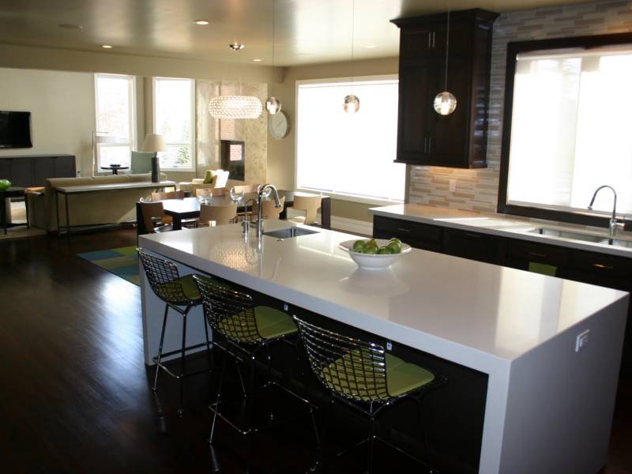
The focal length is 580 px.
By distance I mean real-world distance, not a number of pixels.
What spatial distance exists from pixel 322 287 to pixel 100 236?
21.8ft

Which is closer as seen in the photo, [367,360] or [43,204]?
[367,360]

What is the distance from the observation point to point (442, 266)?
11.0 feet

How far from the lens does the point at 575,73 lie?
481cm

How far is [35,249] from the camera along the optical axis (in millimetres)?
7681

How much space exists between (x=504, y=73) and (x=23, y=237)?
6.89 m

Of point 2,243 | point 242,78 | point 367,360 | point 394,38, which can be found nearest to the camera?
point 367,360

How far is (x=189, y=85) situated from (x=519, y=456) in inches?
472

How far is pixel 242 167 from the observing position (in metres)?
11.7

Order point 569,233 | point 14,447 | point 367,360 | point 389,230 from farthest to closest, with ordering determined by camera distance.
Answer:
point 389,230 → point 569,233 → point 14,447 → point 367,360

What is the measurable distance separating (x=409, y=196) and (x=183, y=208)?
2550 mm

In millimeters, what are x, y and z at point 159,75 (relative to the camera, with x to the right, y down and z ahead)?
(-2425, -2500, 8948)

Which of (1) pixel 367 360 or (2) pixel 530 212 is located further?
(2) pixel 530 212

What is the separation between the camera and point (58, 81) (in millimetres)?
12468

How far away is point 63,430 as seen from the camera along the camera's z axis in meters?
3.23

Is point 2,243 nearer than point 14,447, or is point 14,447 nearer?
point 14,447

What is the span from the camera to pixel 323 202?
7726mm

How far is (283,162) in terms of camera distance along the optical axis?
10587 mm

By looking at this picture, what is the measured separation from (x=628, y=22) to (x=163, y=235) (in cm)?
384

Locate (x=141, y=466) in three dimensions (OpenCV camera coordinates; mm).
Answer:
(-879, 1154, 2909)

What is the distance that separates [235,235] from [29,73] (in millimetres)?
10242

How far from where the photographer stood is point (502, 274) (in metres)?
3.16

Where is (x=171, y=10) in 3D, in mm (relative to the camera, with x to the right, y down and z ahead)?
(-1317, -2069, 5284)
